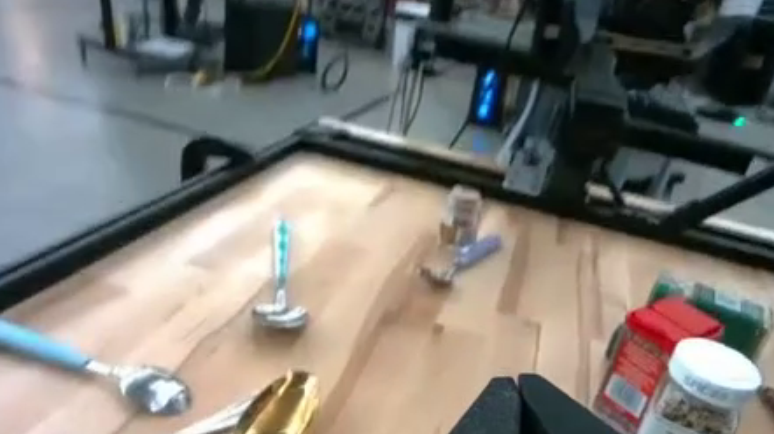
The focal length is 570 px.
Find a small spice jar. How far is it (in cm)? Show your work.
Pixel: (713, 380)
Edges: (660, 390), (736, 429)
Size in pixels = √((736 - 660)² + (429 - 390)²) = 85 px
Actual size ≈ 4.2 cm
Depth = focal length · actual size / size in pixels = 570 · 4.2 / 85 = 28.2 cm
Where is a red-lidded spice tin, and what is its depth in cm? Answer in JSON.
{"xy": [671, 321], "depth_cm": 38.0}
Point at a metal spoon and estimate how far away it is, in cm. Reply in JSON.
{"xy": [149, 387], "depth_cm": 34.3}
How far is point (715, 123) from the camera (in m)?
1.246
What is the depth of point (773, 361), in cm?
52.9
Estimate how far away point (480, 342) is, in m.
0.464
